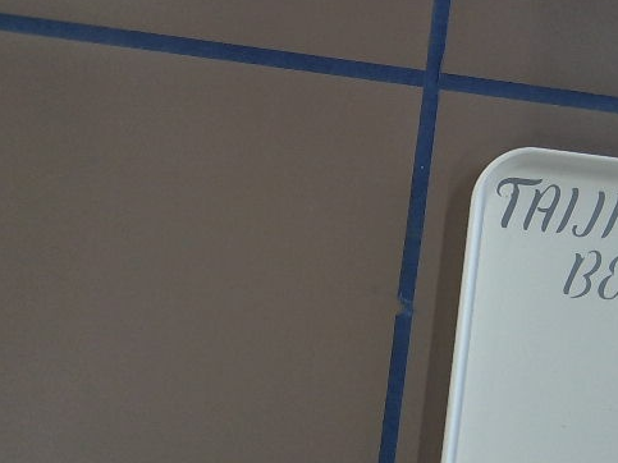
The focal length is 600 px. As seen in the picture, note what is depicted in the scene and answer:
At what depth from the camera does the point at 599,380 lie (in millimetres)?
353

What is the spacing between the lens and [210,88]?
1.139 feet

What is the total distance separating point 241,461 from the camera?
14.00 inches

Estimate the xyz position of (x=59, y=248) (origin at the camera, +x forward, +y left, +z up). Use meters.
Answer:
(0.350, 0.142, -0.010)

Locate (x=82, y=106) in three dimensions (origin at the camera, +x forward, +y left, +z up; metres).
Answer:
(0.347, 0.129, 0.071)

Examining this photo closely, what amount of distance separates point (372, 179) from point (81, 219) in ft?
0.56

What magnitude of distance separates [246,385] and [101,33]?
0.720ft

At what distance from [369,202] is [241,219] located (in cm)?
7.6

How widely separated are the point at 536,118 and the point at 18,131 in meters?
0.30

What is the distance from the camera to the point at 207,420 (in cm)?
35.5

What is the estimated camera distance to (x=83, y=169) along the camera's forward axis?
349mm

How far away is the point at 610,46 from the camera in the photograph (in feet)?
1.14

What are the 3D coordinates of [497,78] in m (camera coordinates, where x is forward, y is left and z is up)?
(0.348, -0.112, 0.091)

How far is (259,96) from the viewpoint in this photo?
1.140ft

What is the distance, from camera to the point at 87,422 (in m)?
0.35

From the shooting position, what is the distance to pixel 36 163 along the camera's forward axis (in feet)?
1.14

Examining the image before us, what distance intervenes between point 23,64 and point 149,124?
0.08 meters
